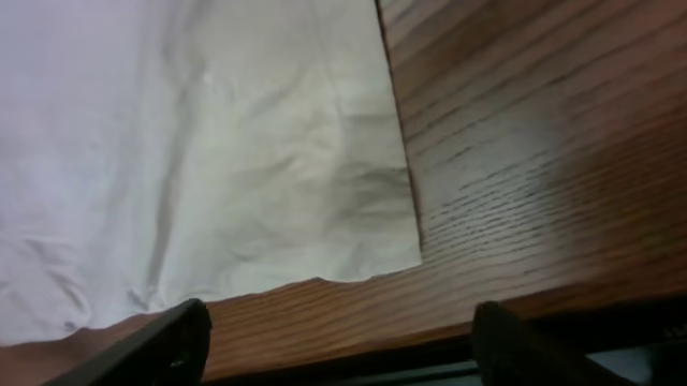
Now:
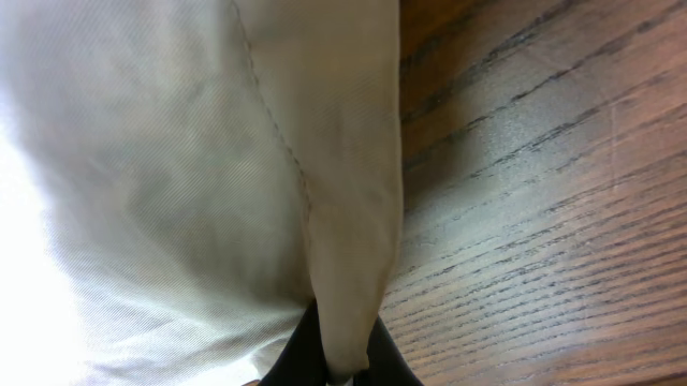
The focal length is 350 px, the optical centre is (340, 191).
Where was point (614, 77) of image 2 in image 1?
[470, 138]
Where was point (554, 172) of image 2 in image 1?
[454, 173]
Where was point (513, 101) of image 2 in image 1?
[433, 143]
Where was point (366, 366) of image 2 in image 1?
on the gripper
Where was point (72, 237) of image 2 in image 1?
[252, 185]
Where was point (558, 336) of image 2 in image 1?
[471, 260]
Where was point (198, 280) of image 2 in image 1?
[301, 209]
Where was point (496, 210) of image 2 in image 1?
[432, 188]
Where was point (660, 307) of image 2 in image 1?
[517, 246]
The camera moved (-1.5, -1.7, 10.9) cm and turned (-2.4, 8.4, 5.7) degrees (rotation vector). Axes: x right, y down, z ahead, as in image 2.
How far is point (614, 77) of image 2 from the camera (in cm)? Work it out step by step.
Same point in image 1: (470, 138)
Lens distortion: small
Corrected for the turn = (470, 138) rotated by (2.4, -8.4, -5.7) degrees = (409, 116)
Shift in x = 409 − 614 = -205 px
Pixels from centre = 409 − 340 = 69 px
Depth = (focal length × move right − pixels from centre × move ahead) ÷ shift = (350 × (-1.5) − 69 × 10.9) ÷ (-205) = (-525 − 752.1) ÷ (-205) = -1277.1 ÷ (-205) = 6.2 cm
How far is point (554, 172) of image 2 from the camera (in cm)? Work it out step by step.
Same point in image 1: (454, 173)
Lens distortion: small
Corrected for the turn = (454, 173) rotated by (2.4, -8.4, -5.7) degrees = (397, 151)
Shift in x = 397 − 554 = -157 px
Pixels from centre = 397 − 340 = 57 px
Depth = (focal length × move right − pixels from centre × move ahead) ÷ shift = (350 × (-1.5) − 57 × 10.9) ÷ (-157) = (-525 − 621.3) ÷ (-157) = -1146.3 ÷ (-157) = 7.3 cm
